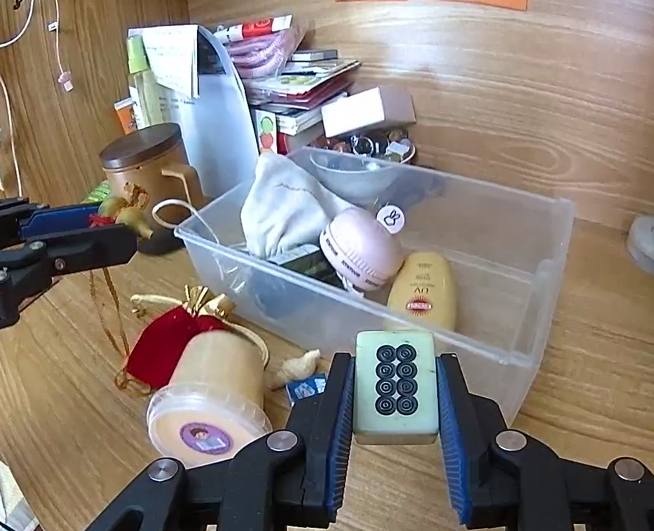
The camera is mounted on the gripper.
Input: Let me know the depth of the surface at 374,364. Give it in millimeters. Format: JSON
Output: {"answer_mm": 115}
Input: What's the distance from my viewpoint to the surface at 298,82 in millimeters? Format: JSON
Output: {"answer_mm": 352}
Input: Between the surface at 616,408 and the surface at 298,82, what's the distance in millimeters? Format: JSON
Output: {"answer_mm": 383}
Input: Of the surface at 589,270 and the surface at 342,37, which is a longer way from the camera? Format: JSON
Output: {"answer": "surface at 342,37"}
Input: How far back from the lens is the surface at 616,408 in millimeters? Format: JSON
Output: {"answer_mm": 192}
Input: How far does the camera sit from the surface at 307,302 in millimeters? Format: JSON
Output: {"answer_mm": 226}
